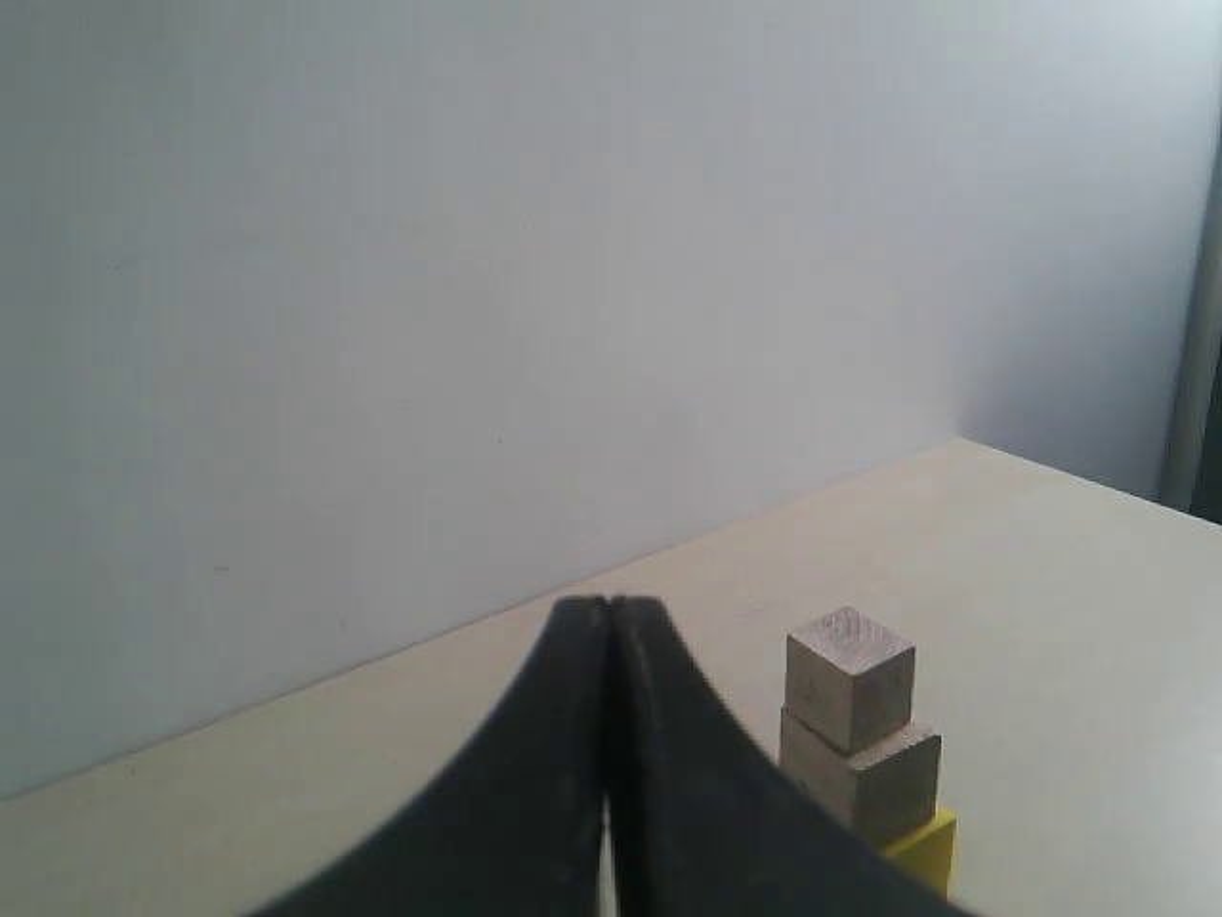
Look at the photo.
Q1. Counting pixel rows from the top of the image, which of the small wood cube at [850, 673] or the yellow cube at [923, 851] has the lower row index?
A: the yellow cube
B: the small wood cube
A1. B

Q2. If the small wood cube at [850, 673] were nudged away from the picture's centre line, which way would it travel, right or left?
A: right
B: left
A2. A

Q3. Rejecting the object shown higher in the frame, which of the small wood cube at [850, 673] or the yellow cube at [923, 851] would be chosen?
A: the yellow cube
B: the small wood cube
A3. A

